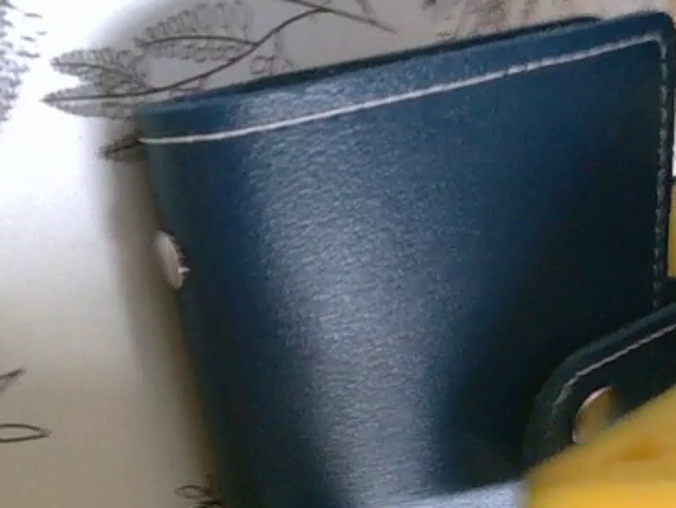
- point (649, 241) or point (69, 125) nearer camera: point (69, 125)
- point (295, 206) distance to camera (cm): 8
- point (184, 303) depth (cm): 8
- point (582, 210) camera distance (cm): 10
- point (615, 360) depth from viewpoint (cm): 10
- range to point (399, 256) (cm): 9
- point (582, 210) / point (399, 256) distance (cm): 3
